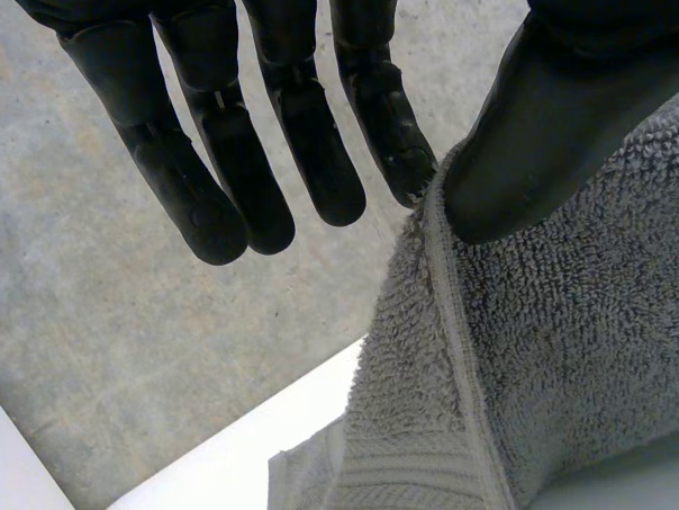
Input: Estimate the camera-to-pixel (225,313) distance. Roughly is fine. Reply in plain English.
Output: I'd estimate 64 cm.
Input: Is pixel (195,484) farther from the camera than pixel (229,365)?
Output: No.
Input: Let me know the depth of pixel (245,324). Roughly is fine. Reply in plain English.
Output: 64 cm, roughly.
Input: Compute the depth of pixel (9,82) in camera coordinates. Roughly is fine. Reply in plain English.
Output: Maybe 58 cm.
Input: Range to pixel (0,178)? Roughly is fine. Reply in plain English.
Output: Maybe 58 cm.
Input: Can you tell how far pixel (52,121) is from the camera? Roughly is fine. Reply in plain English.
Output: I'd estimate 59 cm.
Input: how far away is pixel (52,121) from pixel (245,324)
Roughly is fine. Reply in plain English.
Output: My estimate is 38 cm.
